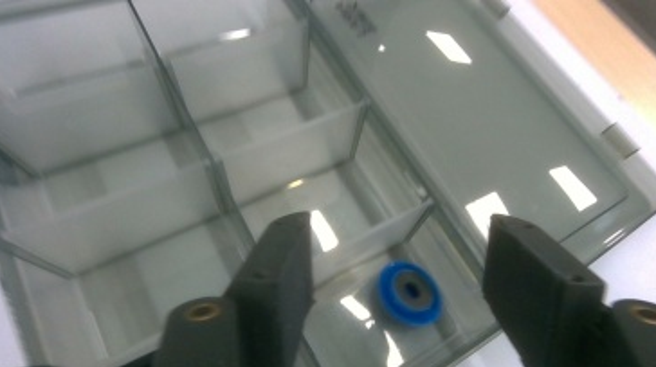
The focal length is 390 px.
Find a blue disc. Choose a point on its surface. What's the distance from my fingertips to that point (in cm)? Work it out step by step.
Where the fingertips would meet: pixel (394, 238), depth ≈ 11.2 cm
Blue disc: pixel (408, 288), depth ≈ 16.4 cm
Forward = object depth − fingertip depth = 16.4 − 11.2 = 5.2 cm
Right of the fingertips ≈ 1.0 cm
Down from the fingertips ≈ 2.4 cm
Total distance = √(forward² + right² + down²) = √(5.2² + 1.0² + 2.4²) = 5.8 cm
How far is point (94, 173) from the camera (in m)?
0.167
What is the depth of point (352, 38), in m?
0.222
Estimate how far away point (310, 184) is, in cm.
18.2
